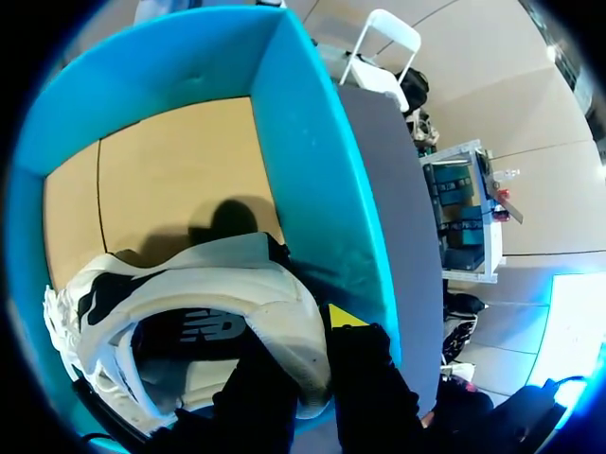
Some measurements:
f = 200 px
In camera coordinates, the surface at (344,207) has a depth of 11cm.
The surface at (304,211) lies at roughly 16cm from the camera.
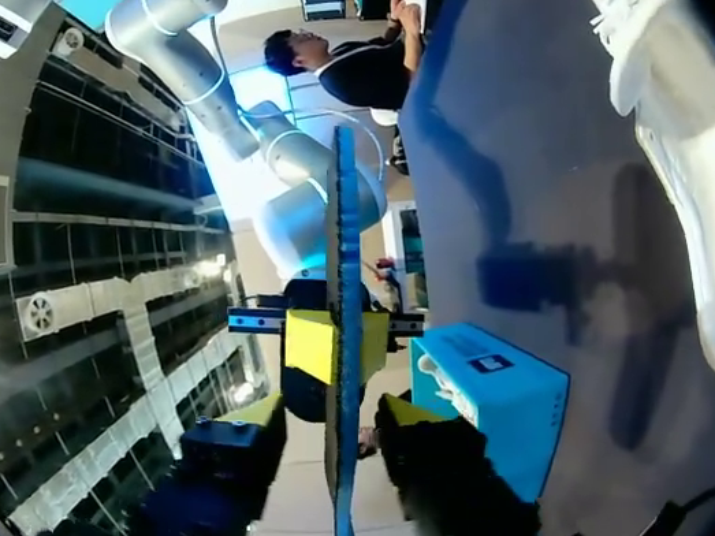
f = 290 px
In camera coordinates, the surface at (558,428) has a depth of 27cm.
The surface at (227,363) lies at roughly 610cm from the camera.
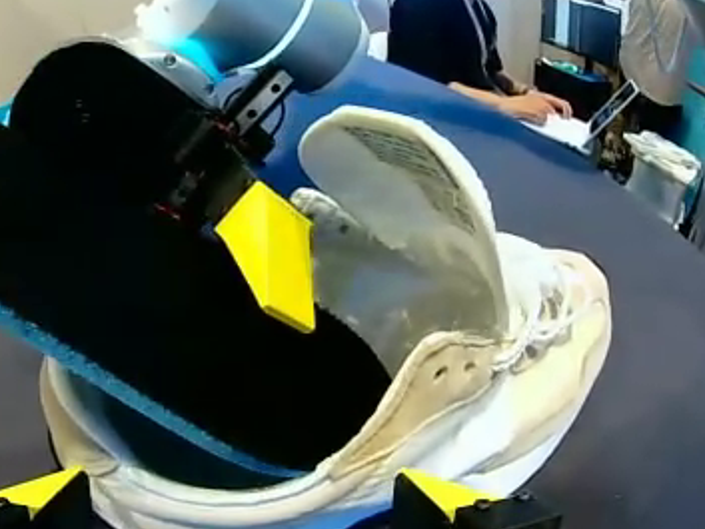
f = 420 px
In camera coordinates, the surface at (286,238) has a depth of 12cm.
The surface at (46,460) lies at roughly 18cm from the camera.
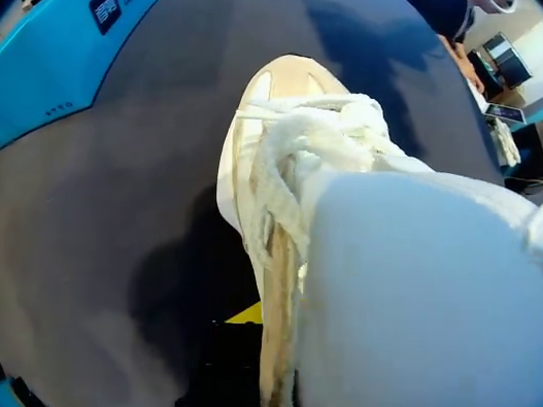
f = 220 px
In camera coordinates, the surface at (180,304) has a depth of 14cm.
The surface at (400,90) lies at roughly 21cm from the camera.
